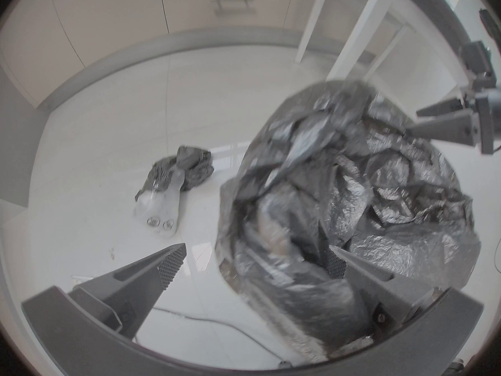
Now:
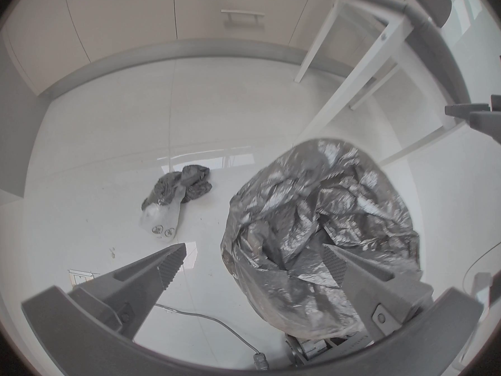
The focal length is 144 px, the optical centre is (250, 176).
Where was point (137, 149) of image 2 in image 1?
[134, 142]
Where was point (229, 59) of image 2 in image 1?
[225, 48]
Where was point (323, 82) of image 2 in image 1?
[325, 62]
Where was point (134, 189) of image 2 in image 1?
[132, 183]
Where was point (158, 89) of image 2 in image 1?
[154, 83]
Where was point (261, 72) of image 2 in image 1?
[258, 56]
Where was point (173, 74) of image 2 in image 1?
[168, 67]
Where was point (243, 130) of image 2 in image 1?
[245, 111]
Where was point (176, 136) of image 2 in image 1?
[174, 124]
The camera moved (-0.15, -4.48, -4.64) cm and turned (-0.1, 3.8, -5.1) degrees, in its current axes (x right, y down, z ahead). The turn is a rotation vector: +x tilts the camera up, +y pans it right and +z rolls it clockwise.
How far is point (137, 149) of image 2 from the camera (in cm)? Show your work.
Same point in image 1: (134, 142)
Lens distortion: too large to triangulate
Depth ~ 34.4 cm
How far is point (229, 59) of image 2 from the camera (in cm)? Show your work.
Same point in image 1: (225, 48)
Lens distortion: too large to triangulate
Depth ~ 53.7 cm
